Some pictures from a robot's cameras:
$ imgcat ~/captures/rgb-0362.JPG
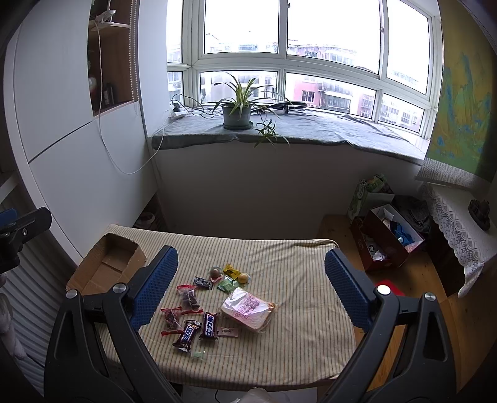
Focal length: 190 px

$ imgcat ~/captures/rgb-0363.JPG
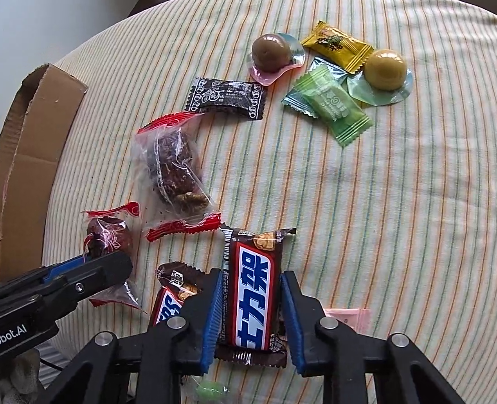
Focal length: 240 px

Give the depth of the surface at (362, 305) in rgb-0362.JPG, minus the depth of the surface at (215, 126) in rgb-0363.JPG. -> -8.9 cm
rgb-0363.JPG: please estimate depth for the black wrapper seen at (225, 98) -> about 14.4 cm
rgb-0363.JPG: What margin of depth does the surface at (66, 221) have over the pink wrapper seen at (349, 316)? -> about 8.1 cm
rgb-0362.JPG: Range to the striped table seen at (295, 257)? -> about 53.0 cm
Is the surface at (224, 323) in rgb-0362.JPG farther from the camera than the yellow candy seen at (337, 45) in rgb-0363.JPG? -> yes
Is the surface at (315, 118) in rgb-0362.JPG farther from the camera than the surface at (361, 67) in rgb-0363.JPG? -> yes
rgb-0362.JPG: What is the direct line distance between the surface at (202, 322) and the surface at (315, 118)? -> about 127.5 cm
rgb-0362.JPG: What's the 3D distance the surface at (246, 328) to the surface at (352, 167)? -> about 85.1 cm
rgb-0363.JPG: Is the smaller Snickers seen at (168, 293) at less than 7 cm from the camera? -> no
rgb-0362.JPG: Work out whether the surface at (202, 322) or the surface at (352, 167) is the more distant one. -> the surface at (352, 167)
